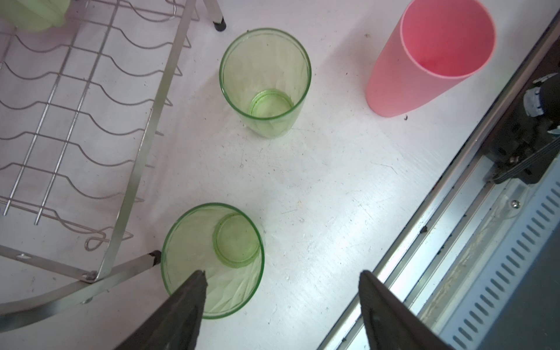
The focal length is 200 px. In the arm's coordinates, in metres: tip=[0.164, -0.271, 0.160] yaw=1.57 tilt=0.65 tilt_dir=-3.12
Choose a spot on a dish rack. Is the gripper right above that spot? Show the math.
Dish rack: pixel (82, 131)
Spot straight below the gripper: (281, 239)
Gap right in the picture ≈ -0.273 m
Gap up in the picture ≈ 0.133 m
Picture right, in the arm's axes = (cos(yaw), sin(yaw)) = (cos(1.57), sin(1.57)) = (0.001, 1.000)
Picture up, in the arm's axes = (-sin(yaw), cos(yaw)) = (-1.000, 0.001)
Move = gap right × picture right + gap up × picture up = -0.273 × (0.001, 1.000) + 0.133 × (-1.000, 0.001) = (-0.133, -0.273) m
Target = tip + move = (0.164, -0.271) + (-0.133, -0.273) = (0.031, -0.544) m
Length of the move = √((-0.133)² + (-0.273)²) = 0.304 m
Lined up (within 0.02 m)? 0.304 ≥ 0.02, so no
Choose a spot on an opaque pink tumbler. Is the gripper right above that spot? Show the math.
Opaque pink tumbler: pixel (440, 45)
Spot straight below the gripper: (281, 239)
Gap right in the picture ≈ 0.167 m
Gap up in the picture ≈ 0.192 m
Picture right, in the arm's axes = (cos(yaw), sin(yaw)) = (cos(1.57), sin(1.57)) = (0.001, 1.000)
Picture up, in the arm's axes = (-sin(yaw), cos(yaw)) = (-1.000, 0.001)
Move = gap right × picture right + gap up × picture up = 0.167 × (0.001, 1.000) + 0.192 × (-1.000, 0.001) = (-0.192, 0.167) m
Target = tip + move = (0.164, -0.271) + (-0.192, 0.167) = (-0.028, -0.104) m
Length of the move = √((-0.192)² + 0.167²) = 0.254 m
Lined up (within 0.02 m)? 0.254 ≥ 0.02, so no
